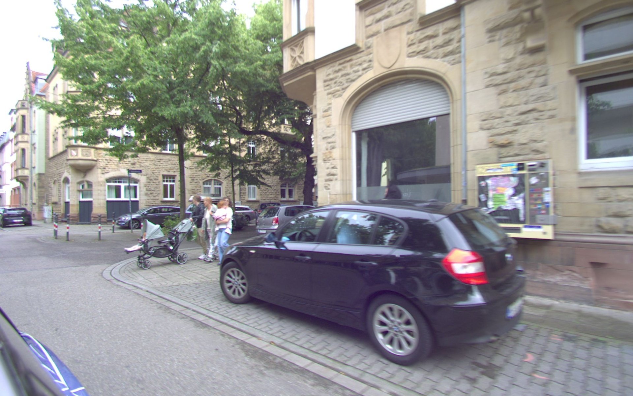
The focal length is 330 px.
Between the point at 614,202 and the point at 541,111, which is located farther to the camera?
the point at 541,111

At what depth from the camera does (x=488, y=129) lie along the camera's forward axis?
4.98 metres

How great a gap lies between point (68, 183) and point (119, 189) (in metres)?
4.10

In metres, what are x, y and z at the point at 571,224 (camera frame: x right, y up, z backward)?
(3.42, -0.35, -4.32)

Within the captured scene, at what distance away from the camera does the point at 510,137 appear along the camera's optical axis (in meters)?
4.76

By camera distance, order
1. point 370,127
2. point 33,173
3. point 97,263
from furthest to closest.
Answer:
point 33,173, point 97,263, point 370,127

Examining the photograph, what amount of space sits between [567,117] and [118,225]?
22946 millimetres

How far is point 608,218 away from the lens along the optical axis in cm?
405

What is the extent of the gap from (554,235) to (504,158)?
122cm

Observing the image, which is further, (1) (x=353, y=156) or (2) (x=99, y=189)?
(2) (x=99, y=189)

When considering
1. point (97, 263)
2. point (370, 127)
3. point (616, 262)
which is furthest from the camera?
point (97, 263)

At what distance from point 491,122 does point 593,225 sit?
72.9 inches

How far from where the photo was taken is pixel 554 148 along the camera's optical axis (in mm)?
4446

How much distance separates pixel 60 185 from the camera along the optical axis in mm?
25682

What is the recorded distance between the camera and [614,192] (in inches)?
159

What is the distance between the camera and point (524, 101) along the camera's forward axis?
15.3 ft

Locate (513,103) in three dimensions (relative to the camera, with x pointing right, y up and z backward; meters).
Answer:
(2.91, 1.32, -4.75)

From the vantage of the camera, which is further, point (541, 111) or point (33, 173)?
point (33, 173)

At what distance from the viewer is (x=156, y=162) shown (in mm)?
25938

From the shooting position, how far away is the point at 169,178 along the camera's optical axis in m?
26.6

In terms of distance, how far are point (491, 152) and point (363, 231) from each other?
2635 mm

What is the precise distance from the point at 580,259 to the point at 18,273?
10358 millimetres

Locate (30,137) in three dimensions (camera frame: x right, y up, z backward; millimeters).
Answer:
(-30004, 6123, -35087)
